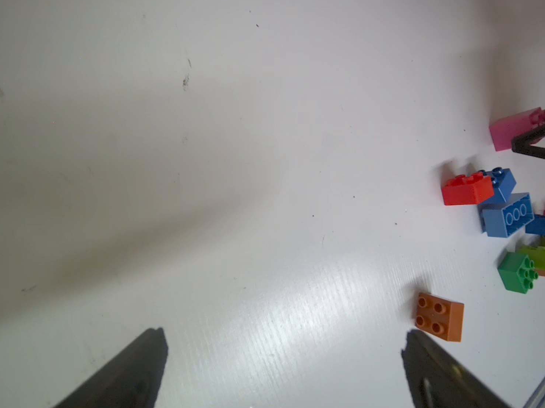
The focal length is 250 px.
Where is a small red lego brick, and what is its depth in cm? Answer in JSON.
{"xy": [471, 190], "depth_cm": 23.9}
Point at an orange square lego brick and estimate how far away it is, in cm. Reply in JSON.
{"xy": [439, 312], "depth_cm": 22.7}
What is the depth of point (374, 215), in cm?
22.4
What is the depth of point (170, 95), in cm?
16.0
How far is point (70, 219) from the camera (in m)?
0.137
